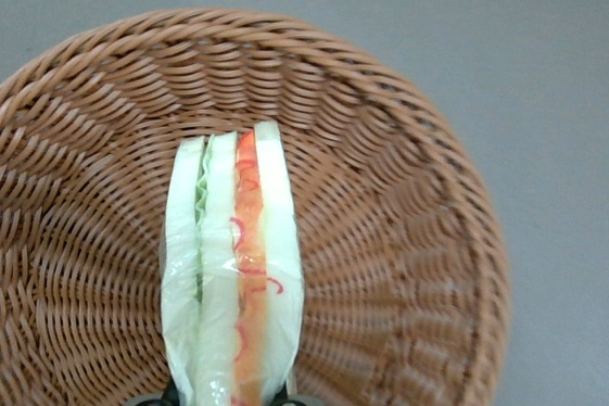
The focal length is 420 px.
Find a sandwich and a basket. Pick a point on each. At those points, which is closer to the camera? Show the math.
Sandwich: pixel (233, 302), depth ~ 14.1 cm
Basket: pixel (34, 258), depth ~ 24.1 cm
Comparison: 14.1 < 24.1
Closer to the camera: sandwich
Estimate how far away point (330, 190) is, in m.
0.239
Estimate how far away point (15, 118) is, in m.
0.194
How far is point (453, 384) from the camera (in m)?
0.220
